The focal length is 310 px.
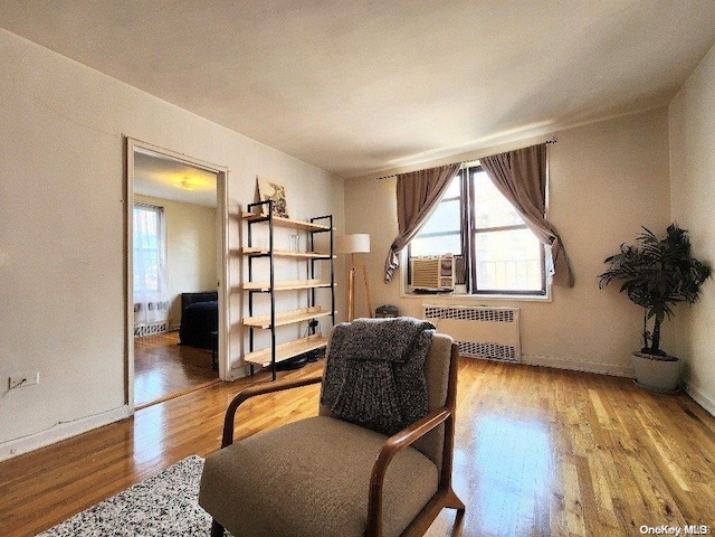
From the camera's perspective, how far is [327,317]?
463 centimetres

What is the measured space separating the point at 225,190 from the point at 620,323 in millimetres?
4224

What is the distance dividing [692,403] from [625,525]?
188 cm

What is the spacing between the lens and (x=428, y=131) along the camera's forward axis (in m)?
3.43

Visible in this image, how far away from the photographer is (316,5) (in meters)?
1.76

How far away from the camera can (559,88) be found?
262cm

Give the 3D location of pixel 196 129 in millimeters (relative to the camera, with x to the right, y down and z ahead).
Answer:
(-1537, -1324, 2963)

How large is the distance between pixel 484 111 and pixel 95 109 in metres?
3.24

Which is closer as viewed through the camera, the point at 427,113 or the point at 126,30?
the point at 126,30

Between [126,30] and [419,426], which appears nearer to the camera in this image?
[419,426]

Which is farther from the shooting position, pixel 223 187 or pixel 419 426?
pixel 223 187

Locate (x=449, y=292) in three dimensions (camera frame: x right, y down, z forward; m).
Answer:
(1.21, 0.32, 4.08)

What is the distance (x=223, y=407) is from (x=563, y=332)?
11.4ft

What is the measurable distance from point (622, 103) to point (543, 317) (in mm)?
2187

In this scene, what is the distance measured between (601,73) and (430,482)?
3080mm

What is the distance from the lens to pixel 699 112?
239 cm

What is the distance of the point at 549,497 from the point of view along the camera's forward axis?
149cm

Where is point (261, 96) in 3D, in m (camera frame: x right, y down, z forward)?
(-0.82, -1.47, 2.67)

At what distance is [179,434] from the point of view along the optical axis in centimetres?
214

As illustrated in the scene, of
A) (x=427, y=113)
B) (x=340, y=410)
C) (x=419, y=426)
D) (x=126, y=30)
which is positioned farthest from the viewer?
(x=427, y=113)

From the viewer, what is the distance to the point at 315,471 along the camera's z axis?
1.02 metres

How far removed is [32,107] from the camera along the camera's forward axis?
2037mm

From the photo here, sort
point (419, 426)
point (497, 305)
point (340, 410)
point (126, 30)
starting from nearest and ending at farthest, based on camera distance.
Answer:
point (419, 426)
point (340, 410)
point (126, 30)
point (497, 305)
